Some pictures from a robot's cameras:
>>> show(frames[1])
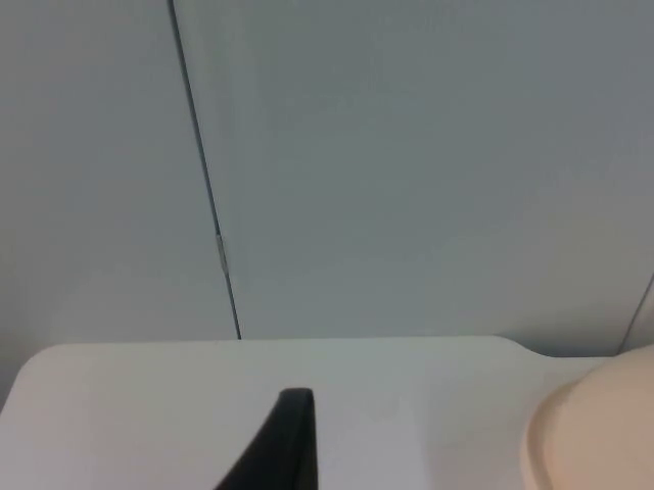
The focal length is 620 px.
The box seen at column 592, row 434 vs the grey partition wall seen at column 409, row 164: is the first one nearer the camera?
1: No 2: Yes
2: Yes
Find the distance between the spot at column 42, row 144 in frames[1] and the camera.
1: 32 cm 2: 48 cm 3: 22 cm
2: 48 cm
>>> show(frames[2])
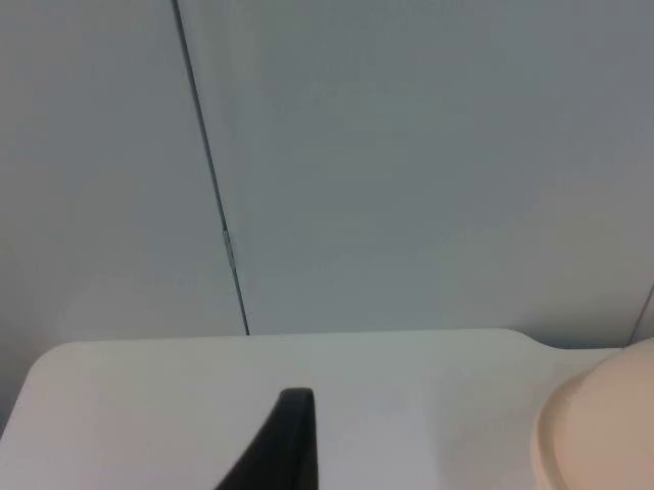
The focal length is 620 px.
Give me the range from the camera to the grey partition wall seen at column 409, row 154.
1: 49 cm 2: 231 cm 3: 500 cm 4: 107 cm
1: 49 cm
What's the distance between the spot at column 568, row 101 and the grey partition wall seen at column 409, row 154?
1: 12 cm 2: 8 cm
1: 12 cm
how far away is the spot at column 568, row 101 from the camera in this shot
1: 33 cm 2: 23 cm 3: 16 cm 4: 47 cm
4: 47 cm
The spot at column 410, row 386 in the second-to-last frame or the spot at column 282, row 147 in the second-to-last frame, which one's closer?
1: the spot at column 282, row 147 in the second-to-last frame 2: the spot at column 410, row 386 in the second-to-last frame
1: the spot at column 282, row 147 in the second-to-last frame
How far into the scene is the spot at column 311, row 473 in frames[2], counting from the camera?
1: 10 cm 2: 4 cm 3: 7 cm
1: 10 cm
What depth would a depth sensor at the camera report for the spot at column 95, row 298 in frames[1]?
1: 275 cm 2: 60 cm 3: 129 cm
2: 60 cm
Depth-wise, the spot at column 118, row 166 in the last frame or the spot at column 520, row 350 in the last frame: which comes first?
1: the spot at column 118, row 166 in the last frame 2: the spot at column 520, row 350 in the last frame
1: the spot at column 118, row 166 in the last frame
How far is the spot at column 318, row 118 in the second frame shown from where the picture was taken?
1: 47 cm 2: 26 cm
1: 47 cm
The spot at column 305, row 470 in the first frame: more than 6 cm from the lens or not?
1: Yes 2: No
1: Yes
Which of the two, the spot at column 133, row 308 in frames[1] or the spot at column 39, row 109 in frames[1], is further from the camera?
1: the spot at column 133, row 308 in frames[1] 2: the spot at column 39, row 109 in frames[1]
1: the spot at column 133, row 308 in frames[1]
